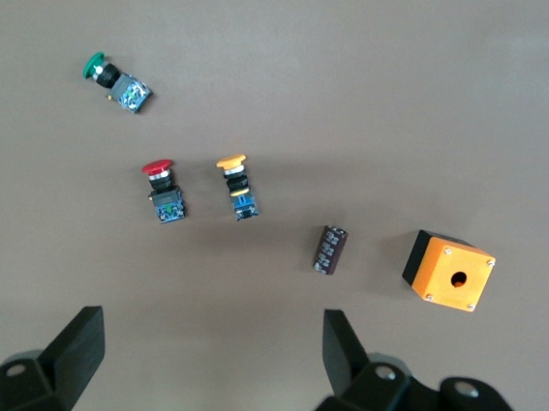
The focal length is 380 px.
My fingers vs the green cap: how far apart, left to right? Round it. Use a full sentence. With respect to the gripper tips, the lateral displacement of the green cap is 16 cm left.
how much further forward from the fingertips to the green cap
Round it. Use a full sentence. In the gripper's forward direction, the gap from the tips to the green cap measures 30 cm.
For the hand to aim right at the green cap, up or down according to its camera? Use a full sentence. For the fingers to point right at the green cap, the wrist-cam view says move up.
